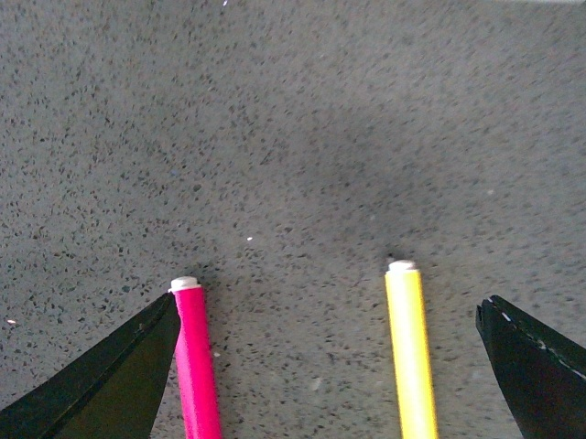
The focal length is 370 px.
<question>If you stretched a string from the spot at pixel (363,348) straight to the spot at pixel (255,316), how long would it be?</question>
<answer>Somewhere around 5.1 cm.</answer>
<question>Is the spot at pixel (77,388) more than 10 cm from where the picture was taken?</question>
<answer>No.</answer>
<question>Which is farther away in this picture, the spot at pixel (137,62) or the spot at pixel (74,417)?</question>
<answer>Looks like the spot at pixel (137,62).</answer>
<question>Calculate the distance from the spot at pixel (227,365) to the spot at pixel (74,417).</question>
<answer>Looks like 10.6 cm.</answer>
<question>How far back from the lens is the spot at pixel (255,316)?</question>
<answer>The camera is 16.4 cm from the spot at pixel (255,316).</answer>
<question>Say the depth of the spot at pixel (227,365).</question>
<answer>16.1 cm from the camera.</answer>
